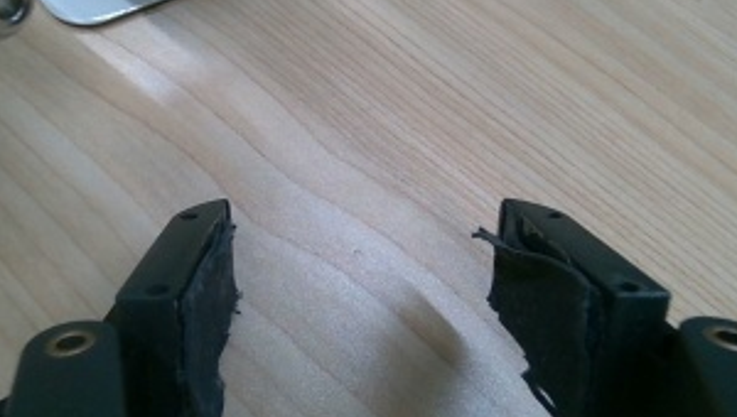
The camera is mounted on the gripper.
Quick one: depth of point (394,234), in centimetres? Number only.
13

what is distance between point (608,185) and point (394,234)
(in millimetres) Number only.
66

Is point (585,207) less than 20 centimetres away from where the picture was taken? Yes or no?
yes

